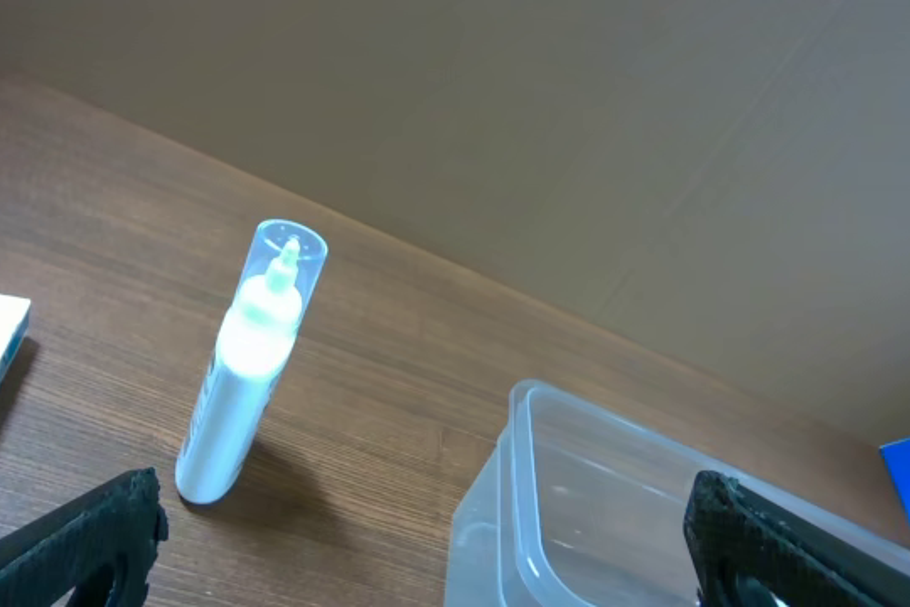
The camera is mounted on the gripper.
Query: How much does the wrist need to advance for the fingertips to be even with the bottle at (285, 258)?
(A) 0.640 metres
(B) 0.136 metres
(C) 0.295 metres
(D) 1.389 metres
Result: (B) 0.136 metres
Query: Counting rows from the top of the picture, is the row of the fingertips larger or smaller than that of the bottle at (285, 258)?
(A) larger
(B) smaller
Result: (A) larger
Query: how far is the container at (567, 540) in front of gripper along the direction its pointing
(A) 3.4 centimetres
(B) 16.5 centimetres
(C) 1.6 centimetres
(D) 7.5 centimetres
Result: (B) 16.5 centimetres
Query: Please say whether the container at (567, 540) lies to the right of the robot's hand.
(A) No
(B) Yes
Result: (B) Yes
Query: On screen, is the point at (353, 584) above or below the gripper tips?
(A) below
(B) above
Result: (A) below
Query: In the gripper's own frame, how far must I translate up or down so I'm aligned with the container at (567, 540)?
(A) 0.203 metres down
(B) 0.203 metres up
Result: (A) 0.203 metres down
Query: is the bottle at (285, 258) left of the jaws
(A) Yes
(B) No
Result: (A) Yes
